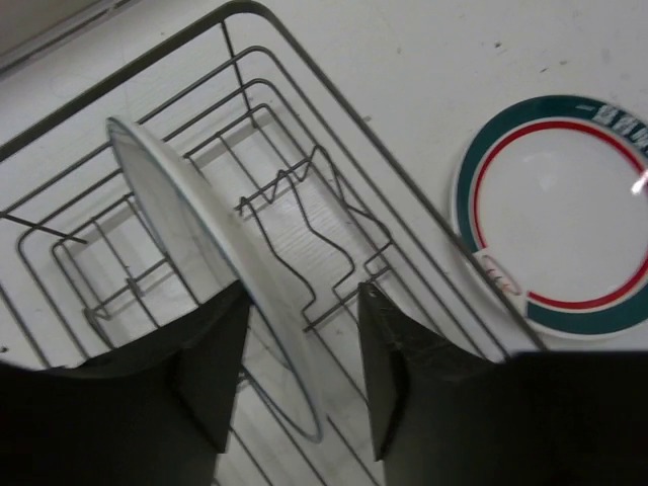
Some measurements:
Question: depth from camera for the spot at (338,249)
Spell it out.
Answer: Three hundred thirty-four millimetres.

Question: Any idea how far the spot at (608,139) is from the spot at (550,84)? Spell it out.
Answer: Seventy-two millimetres.

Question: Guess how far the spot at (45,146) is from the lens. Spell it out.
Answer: Three hundred forty-six millimetres.

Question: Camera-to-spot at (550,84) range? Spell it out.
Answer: Three hundred sixty-two millimetres.

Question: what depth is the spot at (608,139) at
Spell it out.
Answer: Three hundred thirty-four millimetres.

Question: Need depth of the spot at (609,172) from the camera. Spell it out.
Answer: Three hundred thirty-six millimetres.

